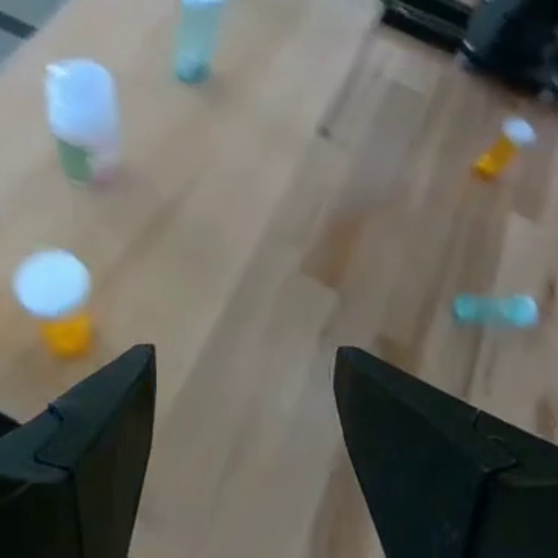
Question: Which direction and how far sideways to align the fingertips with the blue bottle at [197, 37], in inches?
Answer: Left 0.7 inches

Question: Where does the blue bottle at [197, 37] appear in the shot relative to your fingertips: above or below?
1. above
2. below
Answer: 1.

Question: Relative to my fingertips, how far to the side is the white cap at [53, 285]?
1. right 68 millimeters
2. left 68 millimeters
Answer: 2.

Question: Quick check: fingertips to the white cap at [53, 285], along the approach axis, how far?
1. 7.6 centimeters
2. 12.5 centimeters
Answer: 1.

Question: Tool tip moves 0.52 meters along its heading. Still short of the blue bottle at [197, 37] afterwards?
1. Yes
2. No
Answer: 2.

